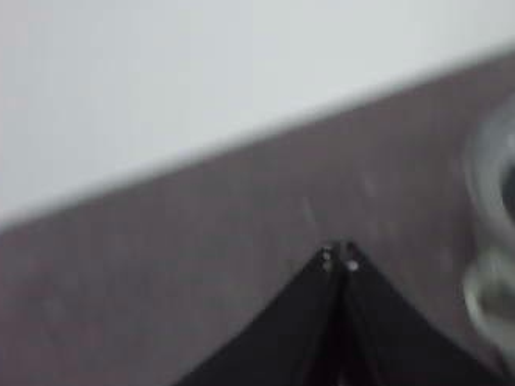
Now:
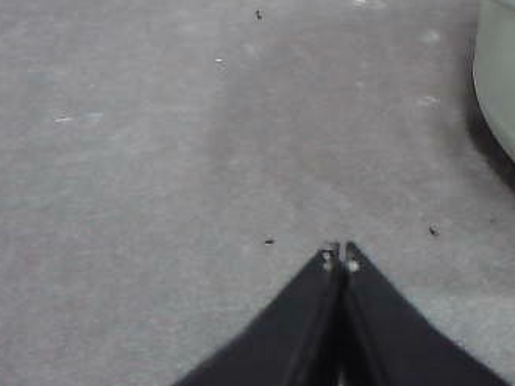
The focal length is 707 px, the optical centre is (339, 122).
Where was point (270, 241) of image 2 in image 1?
out of view
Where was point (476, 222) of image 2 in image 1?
out of view
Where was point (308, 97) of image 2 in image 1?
hidden
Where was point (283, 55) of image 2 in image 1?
hidden
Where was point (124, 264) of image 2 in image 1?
out of view
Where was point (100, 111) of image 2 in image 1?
out of view
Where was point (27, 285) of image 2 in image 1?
out of view
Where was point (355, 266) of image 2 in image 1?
on the gripper
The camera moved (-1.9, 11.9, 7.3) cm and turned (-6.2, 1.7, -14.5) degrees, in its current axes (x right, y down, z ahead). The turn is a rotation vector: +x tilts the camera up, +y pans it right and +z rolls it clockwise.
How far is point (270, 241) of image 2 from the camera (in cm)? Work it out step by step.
In image 1: out of view, so can't triangulate
Estimated depth ≈ 31.0 cm
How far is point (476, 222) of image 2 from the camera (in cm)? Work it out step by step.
In image 1: out of view, so can't triangulate
Estimated depth ≈ 31.4 cm
